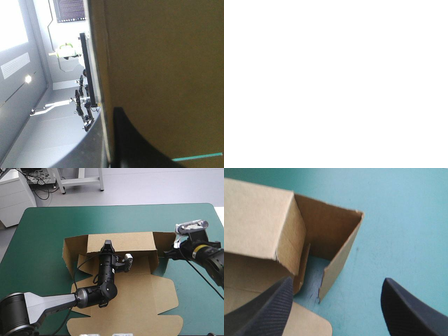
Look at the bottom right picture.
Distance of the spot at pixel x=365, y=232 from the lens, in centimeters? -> 45.3
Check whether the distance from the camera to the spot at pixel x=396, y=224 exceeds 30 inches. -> no
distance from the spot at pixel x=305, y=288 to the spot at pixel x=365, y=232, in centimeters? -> 20.8
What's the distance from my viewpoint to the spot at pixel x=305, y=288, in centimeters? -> 37.3
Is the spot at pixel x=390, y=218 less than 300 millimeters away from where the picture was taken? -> no
